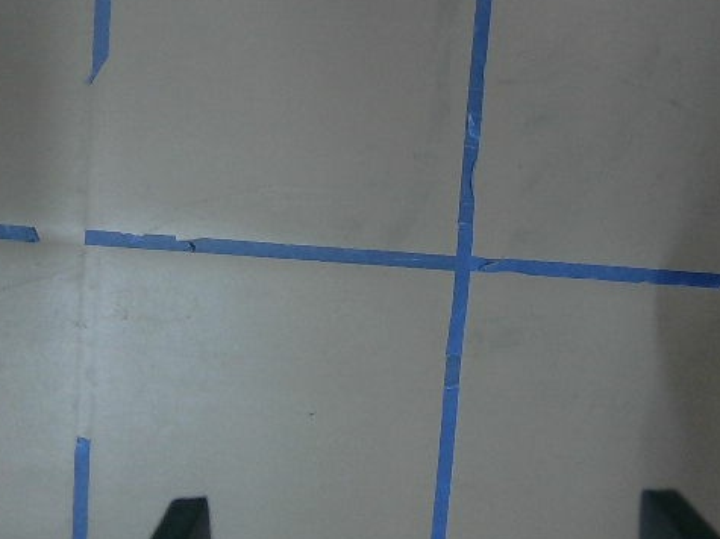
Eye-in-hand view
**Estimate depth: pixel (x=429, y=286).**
46.5 cm

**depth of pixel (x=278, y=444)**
47.8 cm

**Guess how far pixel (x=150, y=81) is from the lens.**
44.9 cm

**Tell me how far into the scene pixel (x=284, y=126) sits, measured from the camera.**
45.2 cm

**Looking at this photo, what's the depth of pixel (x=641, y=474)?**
48.1 cm

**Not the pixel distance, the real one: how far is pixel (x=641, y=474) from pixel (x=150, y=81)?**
41.9 cm

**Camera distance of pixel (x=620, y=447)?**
47.9 cm

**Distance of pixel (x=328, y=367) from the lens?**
47.2 cm

